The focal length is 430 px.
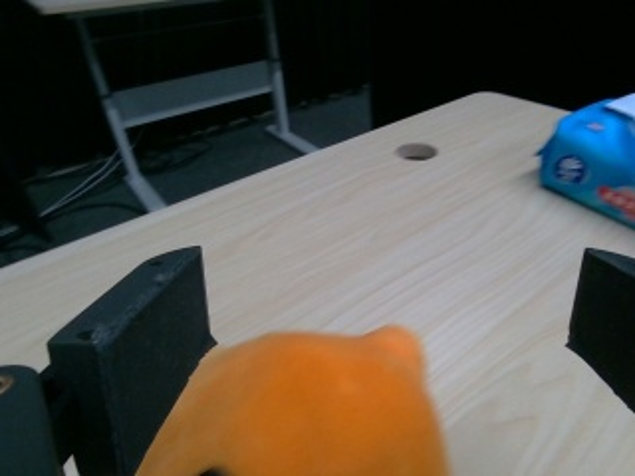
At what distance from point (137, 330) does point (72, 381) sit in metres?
0.011

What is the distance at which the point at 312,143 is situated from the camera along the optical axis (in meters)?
2.194

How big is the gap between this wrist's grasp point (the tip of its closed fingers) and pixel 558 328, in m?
0.226

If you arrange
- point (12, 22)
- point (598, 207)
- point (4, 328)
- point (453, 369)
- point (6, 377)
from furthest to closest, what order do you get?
point (12, 22) → point (598, 207) → point (4, 328) → point (453, 369) → point (6, 377)

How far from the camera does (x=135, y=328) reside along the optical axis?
0.232ft

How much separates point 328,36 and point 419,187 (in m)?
2.331

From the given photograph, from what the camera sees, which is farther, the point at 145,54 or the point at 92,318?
the point at 145,54

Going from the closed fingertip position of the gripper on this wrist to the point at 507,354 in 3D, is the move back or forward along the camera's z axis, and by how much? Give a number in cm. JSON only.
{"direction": "forward", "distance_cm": 15.4}

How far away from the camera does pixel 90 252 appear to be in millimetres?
396

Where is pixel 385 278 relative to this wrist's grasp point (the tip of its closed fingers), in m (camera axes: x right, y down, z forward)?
(0.035, 0.024, 0.221)

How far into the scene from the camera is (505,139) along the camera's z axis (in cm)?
51.5

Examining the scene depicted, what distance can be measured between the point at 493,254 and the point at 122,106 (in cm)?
182.0

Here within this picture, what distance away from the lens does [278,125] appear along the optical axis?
7.267 ft

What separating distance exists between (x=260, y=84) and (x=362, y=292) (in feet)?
6.274

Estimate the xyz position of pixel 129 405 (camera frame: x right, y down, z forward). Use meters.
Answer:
(-0.029, 0.026, 0.069)

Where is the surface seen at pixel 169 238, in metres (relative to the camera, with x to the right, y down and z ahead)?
(-0.133, 0.001, 0.402)

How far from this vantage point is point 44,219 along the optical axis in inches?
70.83

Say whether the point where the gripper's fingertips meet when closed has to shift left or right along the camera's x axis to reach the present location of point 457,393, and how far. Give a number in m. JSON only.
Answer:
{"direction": "right", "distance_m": 0.064}

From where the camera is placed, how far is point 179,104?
1905mm

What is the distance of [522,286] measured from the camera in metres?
0.311

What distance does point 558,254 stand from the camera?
33.7 cm

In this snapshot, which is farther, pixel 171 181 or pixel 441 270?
pixel 171 181

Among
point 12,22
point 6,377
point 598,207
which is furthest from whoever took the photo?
point 12,22

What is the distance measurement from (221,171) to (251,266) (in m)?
1.726

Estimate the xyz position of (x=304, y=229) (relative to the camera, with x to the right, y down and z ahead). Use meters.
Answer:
(-0.011, -0.008, 0.398)

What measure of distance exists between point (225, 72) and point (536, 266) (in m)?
1.885

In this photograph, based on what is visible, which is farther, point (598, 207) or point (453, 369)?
point (598, 207)
